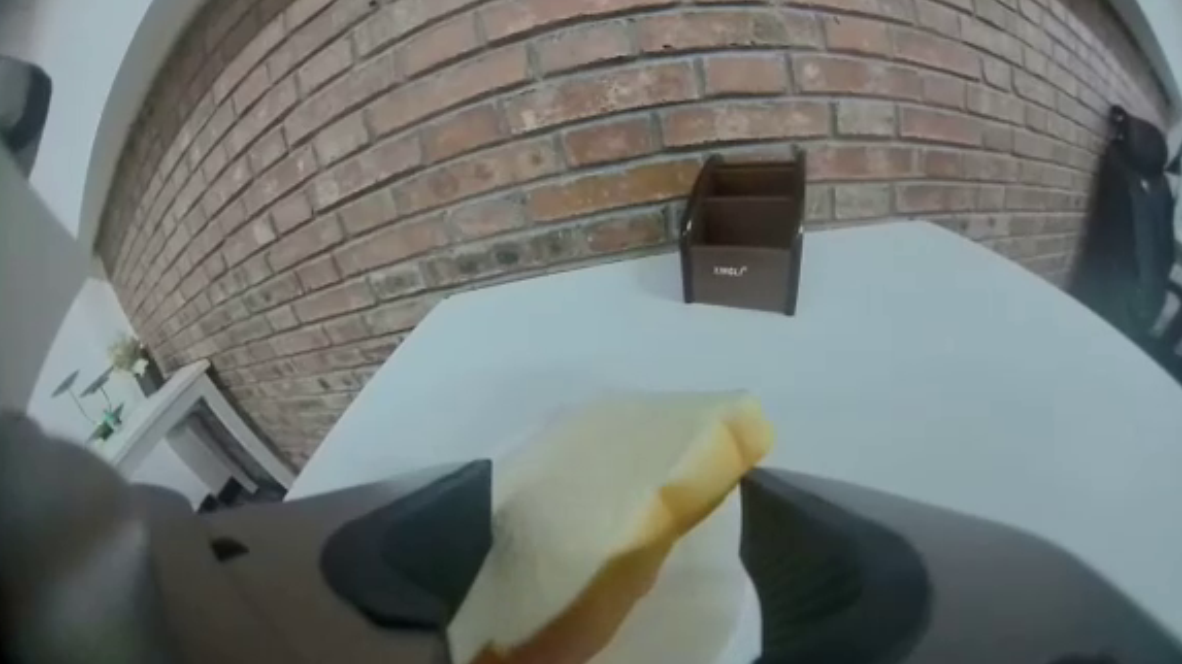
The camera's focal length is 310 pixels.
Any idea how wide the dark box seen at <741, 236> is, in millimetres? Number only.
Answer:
101
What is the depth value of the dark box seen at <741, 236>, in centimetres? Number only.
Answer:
25.5
